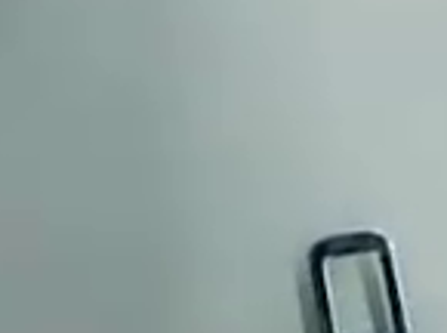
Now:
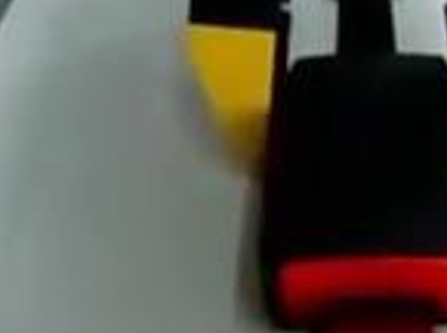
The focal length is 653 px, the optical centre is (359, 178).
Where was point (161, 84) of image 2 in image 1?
out of view
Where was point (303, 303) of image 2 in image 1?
out of view
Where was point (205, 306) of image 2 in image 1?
out of view
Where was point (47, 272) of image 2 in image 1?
out of view
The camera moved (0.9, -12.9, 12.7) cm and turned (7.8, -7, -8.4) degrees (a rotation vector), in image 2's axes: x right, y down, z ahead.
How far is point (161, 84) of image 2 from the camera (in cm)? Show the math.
Match in image 1: out of view, so can't triangulate
Estimated depth ≈ 19.6 cm
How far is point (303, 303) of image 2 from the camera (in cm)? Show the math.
Match in image 1: out of view, so can't triangulate
Estimated depth ≈ 13.1 cm
